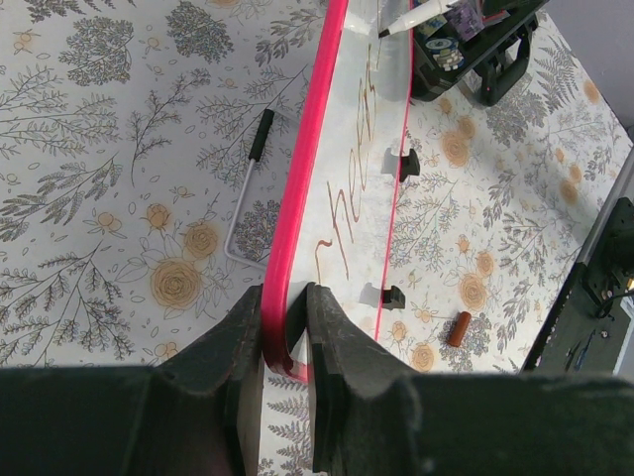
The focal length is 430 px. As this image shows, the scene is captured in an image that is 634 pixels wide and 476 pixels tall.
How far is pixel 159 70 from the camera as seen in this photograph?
36.0 centimetres

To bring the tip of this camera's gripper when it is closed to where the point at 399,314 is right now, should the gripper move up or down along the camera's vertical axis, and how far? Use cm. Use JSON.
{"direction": "down", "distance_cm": 5.7}

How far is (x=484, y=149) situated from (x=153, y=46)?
0.405 m

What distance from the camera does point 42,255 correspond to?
28.9 centimetres

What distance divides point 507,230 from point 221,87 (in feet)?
1.246

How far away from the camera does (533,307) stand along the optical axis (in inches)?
20.93

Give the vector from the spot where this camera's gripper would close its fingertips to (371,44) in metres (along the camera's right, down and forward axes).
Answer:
(0.038, -0.121, 0.075)

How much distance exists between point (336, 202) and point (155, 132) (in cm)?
23.4

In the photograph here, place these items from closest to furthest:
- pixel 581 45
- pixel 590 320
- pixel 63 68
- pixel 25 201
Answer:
pixel 25 201 < pixel 63 68 < pixel 590 320 < pixel 581 45

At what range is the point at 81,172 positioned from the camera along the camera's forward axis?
12.32 inches

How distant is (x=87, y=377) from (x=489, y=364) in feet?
1.662

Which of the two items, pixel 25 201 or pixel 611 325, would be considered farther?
pixel 611 325

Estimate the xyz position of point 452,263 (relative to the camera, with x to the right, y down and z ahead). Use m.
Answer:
(0.150, 0.028, 0.480)

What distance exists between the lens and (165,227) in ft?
1.098

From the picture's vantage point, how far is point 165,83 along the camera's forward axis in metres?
0.360

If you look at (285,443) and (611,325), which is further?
(611,325)

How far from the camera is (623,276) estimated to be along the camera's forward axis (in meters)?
0.619

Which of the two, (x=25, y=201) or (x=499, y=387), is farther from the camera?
(x=25, y=201)

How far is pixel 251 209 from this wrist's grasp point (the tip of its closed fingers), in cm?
23.5

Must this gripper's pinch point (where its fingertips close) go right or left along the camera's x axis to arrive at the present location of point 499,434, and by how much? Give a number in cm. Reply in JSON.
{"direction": "right", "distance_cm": 2.2}

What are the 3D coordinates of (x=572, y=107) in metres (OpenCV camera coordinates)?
(0.396, -0.202, 0.676)

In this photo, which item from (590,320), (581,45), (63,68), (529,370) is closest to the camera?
(63,68)

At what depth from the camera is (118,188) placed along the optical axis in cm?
32.3

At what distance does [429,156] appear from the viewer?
1.633ft

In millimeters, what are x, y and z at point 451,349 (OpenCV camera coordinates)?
(141, 118, 453)

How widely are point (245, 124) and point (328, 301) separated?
0.995 ft

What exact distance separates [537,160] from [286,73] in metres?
0.384
